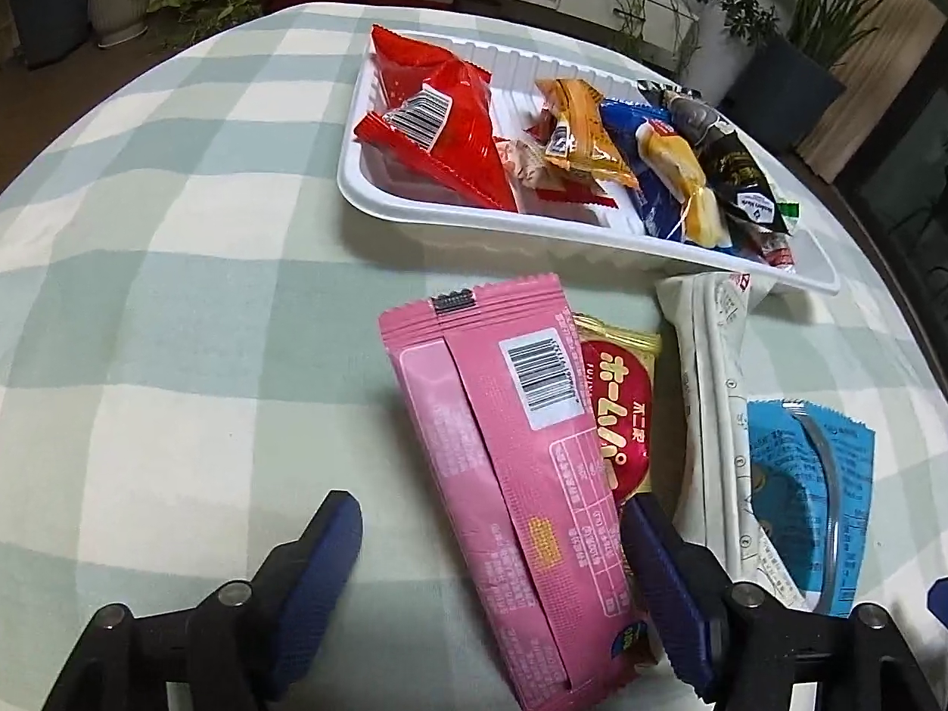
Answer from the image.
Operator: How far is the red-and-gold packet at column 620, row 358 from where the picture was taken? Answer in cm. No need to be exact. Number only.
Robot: 16
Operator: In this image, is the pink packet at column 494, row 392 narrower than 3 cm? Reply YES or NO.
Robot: NO
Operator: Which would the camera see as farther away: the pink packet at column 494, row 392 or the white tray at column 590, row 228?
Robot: white tray
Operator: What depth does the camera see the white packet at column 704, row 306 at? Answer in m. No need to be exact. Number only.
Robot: 0.17
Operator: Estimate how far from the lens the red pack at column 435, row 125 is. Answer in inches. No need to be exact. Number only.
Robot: 7
